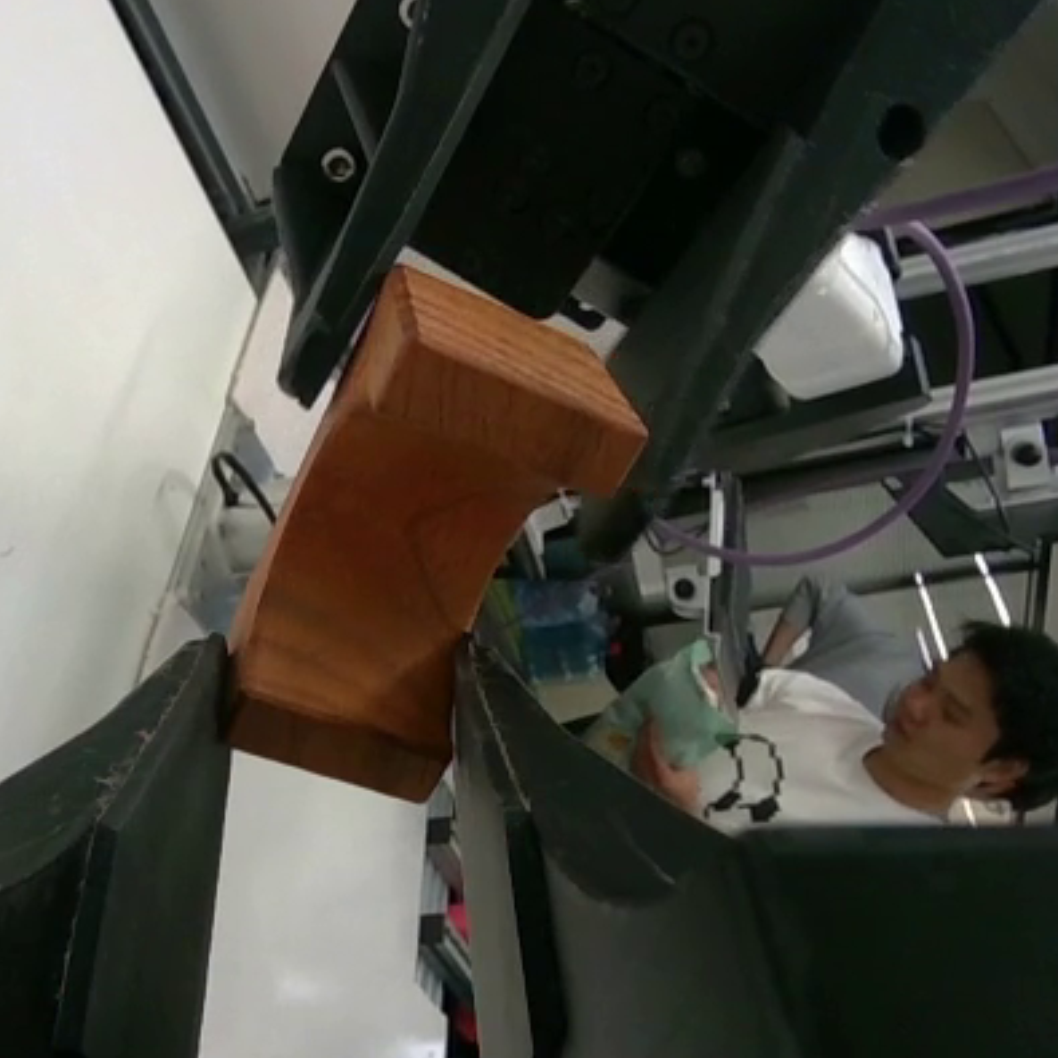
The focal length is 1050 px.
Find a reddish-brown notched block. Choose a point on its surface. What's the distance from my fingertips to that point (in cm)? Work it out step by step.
Where the fingertips would meet: pixel (337, 663), depth ~ 14.9 cm
Reddish-brown notched block: pixel (427, 504), depth ~ 13.1 cm
Ahead = object depth - fingertip depth = 13.1 - 14.9 = -1.8 cm
Right of the fingertips ~ 1.2 cm
Down from the fingertips ~ -2.2 cm
Straight-line distance = sqrt(ahead**2 + right**2 + down**2) = sqrt((-1.8)**2 + 1.2**2 + (-2.2)**2) = 3.1 cm
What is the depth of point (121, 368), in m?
0.68
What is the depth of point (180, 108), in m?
0.99
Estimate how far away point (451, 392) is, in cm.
11.1
